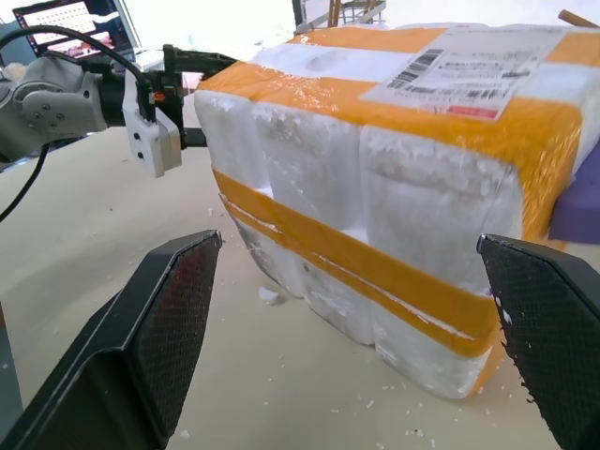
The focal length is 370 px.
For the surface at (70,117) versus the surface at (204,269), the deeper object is the surface at (70,117).
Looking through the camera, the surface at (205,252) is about 3.5 inches away.
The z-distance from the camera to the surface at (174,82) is 12.6 inches.
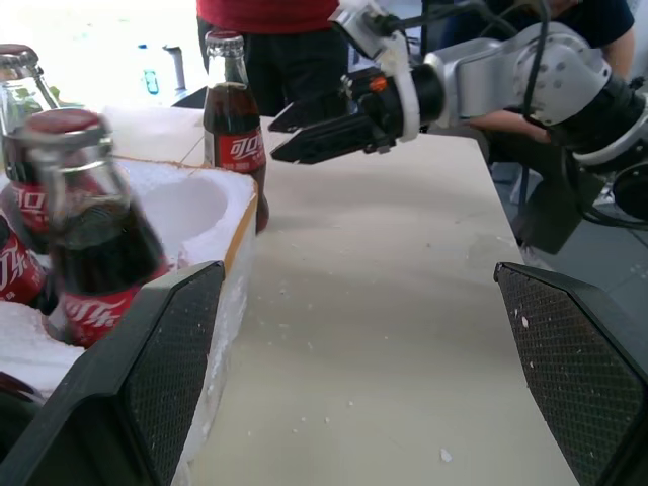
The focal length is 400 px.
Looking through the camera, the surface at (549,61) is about 11.6 inches away.
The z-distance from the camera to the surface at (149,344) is 2.5 inches.
